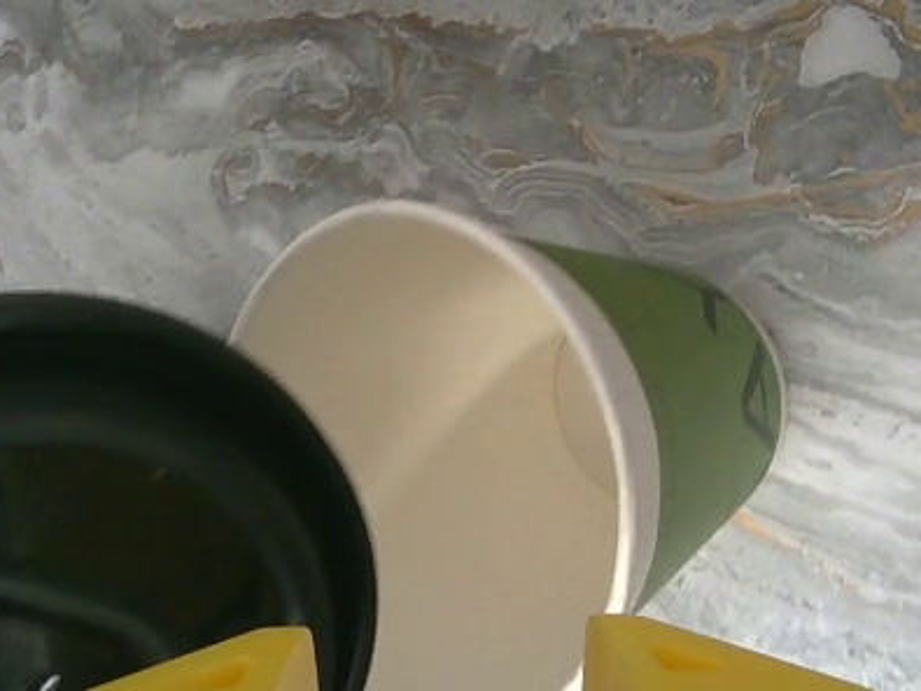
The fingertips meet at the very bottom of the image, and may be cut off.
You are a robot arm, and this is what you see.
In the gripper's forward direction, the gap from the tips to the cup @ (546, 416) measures 0.143 m.
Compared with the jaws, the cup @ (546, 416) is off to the right.
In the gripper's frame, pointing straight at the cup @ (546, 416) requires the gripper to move down.
